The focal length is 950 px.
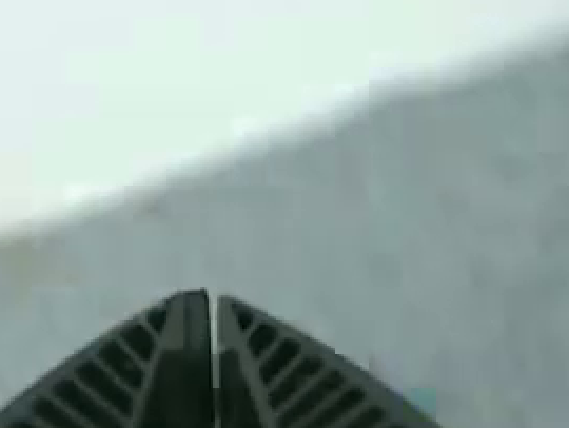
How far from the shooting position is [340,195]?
529mm

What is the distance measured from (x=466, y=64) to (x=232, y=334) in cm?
46.0

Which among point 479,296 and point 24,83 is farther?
point 24,83

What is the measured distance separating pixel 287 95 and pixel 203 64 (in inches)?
2.22

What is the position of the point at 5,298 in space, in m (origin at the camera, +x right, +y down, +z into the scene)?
(-0.182, 0.055, 0.622)

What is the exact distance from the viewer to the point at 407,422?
0.336 feet

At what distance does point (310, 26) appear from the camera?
21.76 inches

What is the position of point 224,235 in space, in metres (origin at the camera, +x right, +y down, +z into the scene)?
(-0.035, 0.012, 0.554)

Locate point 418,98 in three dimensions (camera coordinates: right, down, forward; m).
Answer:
(0.079, -0.068, 0.556)

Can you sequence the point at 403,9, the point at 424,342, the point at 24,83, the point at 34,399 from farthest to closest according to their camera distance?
the point at 24,83
the point at 403,9
the point at 424,342
the point at 34,399

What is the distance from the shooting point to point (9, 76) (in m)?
0.607

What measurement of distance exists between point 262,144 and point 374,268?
0.152 metres

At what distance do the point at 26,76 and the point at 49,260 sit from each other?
0.398 feet

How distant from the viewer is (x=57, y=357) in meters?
0.552

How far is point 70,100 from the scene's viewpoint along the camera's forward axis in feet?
2.020

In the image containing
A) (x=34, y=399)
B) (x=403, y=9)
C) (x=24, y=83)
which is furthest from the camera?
(x=24, y=83)

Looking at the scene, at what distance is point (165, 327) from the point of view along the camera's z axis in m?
0.123

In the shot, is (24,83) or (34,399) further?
(24,83)

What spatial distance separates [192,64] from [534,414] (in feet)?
1.003

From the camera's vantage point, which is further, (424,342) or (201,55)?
(201,55)

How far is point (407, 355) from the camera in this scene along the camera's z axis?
43.0 centimetres

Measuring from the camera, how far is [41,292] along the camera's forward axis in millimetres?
607

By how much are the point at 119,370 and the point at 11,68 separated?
0.521m
